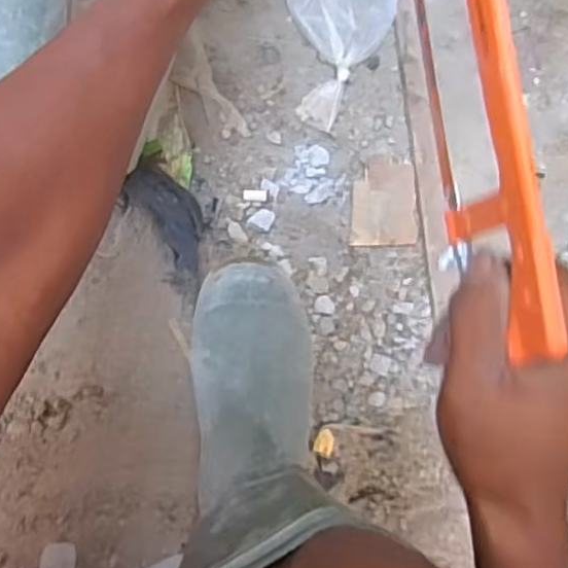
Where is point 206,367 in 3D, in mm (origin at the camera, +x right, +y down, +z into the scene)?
(-65, 67, 543)

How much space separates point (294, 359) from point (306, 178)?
0.163m

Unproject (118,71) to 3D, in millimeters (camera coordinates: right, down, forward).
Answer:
(-81, -104, 303)

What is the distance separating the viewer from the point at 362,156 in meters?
0.598

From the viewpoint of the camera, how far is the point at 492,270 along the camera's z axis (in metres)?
0.304

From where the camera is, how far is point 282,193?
592mm

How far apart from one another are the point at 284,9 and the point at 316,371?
0.334m

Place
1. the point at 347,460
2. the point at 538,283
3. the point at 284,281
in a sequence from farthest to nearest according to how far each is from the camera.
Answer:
the point at 347,460 > the point at 284,281 > the point at 538,283

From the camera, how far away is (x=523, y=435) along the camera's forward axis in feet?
0.957

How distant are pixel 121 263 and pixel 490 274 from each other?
0.354 meters

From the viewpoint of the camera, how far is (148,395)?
1.934ft

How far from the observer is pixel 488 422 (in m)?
0.295

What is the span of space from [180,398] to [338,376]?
0.146 meters

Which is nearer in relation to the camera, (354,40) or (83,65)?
(83,65)

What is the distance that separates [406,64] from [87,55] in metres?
0.366

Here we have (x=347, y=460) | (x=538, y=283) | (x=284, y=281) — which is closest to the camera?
(x=538, y=283)

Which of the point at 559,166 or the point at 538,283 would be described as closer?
the point at 538,283

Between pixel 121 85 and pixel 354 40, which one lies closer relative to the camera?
pixel 121 85

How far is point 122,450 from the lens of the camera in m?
0.593

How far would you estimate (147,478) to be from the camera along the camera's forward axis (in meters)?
0.601

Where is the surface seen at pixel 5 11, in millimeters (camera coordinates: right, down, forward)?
(-183, -179, 397)

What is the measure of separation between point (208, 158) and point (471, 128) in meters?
0.244

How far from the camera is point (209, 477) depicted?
53.2 centimetres
